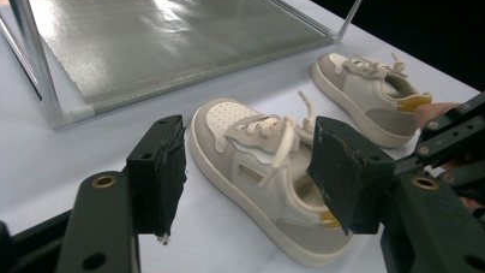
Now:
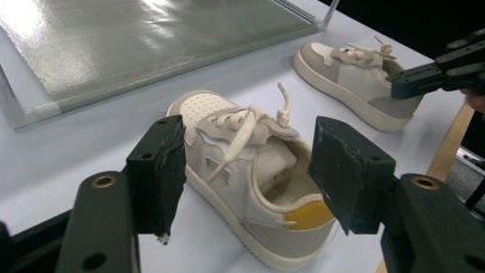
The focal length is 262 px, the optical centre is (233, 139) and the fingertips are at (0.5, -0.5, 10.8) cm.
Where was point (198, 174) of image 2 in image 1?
[229, 180]
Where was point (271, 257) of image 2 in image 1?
[304, 254]
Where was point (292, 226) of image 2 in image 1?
[328, 225]
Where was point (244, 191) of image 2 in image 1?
[281, 195]
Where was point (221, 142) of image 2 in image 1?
[254, 149]
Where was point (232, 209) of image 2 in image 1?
[265, 211]
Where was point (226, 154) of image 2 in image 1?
[261, 161]
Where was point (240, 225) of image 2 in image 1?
[274, 225]
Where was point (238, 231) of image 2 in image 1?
[270, 231]
